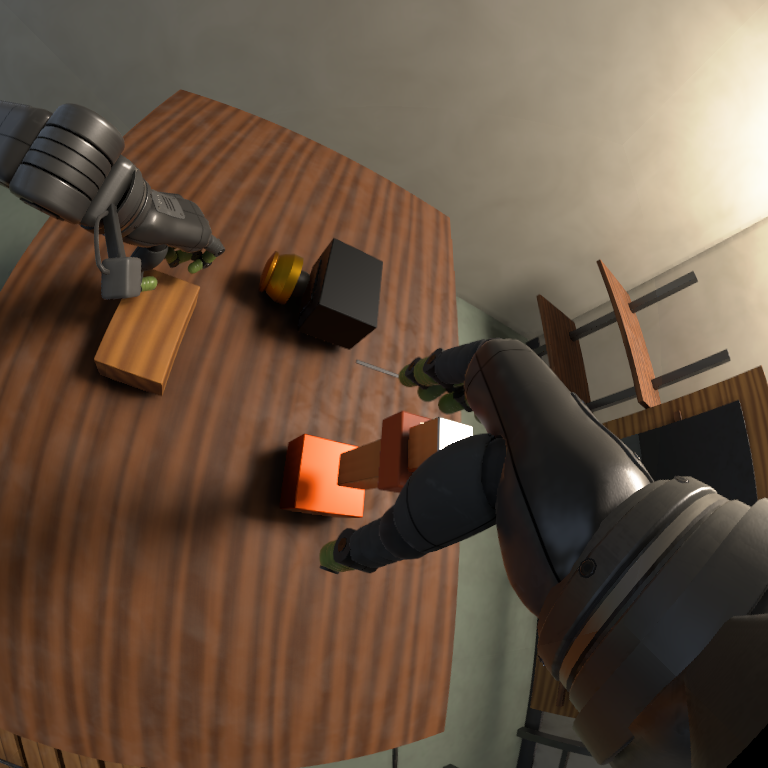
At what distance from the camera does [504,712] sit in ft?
4.55

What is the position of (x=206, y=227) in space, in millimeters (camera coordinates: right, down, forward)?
(-180, -159, 303)

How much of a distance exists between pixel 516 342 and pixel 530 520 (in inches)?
3.08

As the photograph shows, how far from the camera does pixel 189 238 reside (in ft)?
0.93

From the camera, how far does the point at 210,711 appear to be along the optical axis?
0.861 ft

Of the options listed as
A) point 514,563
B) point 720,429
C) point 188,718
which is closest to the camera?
point 514,563

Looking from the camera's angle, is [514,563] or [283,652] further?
[283,652]

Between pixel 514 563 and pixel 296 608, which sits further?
pixel 296 608

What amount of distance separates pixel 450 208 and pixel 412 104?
60.3cm

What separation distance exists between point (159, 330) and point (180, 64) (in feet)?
4.90

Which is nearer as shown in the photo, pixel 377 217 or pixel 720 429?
pixel 377 217

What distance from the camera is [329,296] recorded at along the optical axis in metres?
0.45

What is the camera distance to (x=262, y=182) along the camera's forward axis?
1.884 feet

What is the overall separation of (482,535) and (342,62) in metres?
2.30

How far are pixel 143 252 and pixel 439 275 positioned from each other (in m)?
0.63

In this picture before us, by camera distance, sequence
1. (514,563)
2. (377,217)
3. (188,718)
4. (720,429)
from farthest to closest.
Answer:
(720,429)
(377,217)
(188,718)
(514,563)

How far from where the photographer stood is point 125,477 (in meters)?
0.32

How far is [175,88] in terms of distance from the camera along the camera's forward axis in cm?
96.6

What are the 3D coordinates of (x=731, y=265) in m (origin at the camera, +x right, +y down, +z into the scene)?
(2.089, -0.712, 1.300)

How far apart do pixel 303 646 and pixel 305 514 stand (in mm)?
185

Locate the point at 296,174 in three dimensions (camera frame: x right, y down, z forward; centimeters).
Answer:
(-18.2, -43.6, 63.1)

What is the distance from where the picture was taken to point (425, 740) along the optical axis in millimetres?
1103

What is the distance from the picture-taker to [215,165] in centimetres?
52.4
